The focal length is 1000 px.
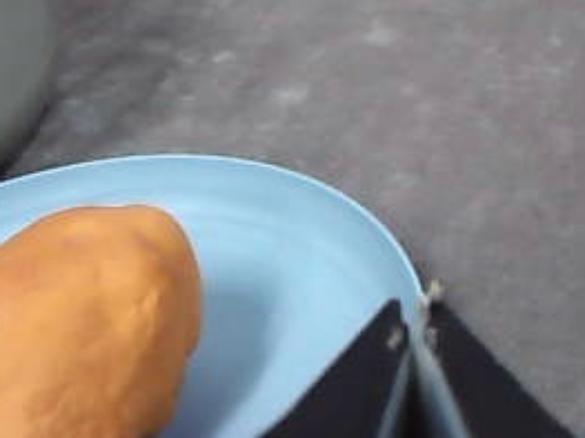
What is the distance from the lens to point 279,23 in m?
0.498

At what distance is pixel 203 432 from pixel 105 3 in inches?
12.54

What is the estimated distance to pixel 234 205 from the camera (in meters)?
0.353

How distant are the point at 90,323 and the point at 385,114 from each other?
0.194 metres

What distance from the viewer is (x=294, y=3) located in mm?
512

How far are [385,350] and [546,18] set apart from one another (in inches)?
14.99

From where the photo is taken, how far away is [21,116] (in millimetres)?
394

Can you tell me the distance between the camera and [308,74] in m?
0.450

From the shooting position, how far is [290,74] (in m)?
0.453

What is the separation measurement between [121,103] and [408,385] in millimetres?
358

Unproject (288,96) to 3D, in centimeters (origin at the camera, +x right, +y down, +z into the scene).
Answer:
(-0.2, -5.3, 43.6)

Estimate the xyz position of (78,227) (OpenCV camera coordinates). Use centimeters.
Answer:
(-5.6, 0.2, 27.7)

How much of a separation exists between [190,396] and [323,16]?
253 mm

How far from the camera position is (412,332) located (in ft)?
0.390

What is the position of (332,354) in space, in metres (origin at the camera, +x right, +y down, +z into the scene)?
(0.012, 0.040, 0.300)

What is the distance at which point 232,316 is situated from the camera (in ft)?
1.052

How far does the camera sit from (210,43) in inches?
19.24
